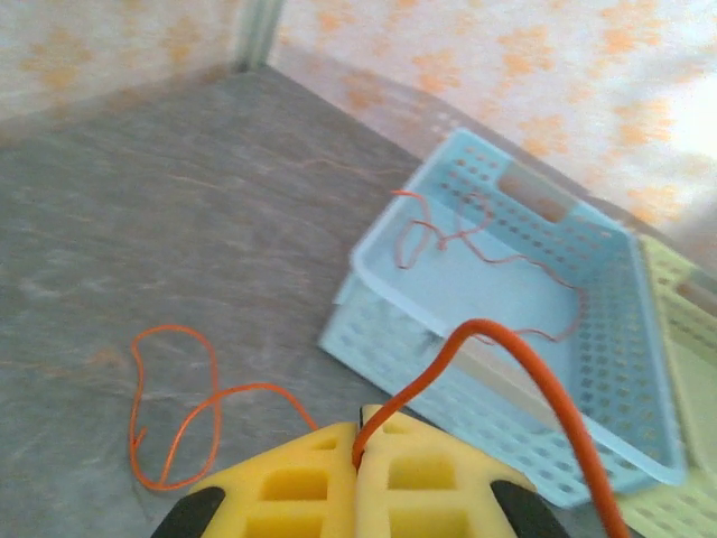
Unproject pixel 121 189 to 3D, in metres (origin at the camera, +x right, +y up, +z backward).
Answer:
(-0.170, 0.059, -0.322)

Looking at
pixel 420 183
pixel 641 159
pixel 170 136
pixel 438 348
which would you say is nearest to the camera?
pixel 438 348

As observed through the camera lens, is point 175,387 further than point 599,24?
No

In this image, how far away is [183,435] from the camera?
0.225 meters

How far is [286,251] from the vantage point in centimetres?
34.7

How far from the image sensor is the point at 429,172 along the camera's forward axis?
0.368 m

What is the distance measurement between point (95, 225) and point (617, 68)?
49.0 cm

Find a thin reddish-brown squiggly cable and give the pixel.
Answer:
[463,234]

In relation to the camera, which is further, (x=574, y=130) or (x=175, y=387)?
(x=574, y=130)

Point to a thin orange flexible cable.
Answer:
(510,350)

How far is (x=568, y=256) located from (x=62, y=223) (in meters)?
0.456

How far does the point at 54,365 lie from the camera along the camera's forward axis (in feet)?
0.731

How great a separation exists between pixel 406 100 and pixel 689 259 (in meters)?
0.376

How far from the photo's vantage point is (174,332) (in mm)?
262

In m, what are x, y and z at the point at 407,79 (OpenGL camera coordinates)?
(0.064, 0.225, -0.518)

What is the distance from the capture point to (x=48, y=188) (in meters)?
0.296

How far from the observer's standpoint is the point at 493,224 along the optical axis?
0.481 m

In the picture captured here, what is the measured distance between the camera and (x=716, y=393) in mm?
448

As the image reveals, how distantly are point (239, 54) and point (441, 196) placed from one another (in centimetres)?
31.1

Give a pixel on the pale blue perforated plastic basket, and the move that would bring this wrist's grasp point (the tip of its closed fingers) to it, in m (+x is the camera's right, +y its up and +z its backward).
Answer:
[379,283], offset (0.013, 0.028, -0.139)
